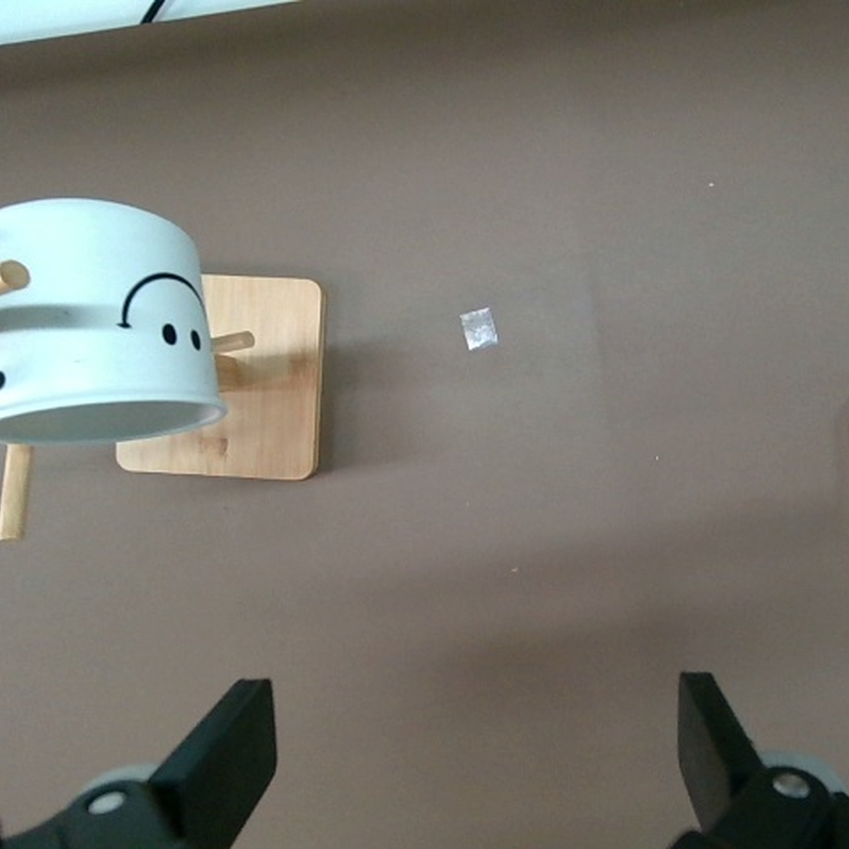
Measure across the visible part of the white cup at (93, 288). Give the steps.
Real size ≈ 10.8 cm
Endpoints: (90, 200), (99, 440)
Apparent size = √((99 − 90)² + (440 − 200)²) = 240 px
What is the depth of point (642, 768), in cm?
55.0
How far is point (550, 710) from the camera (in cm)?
55.1
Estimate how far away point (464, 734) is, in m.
0.553
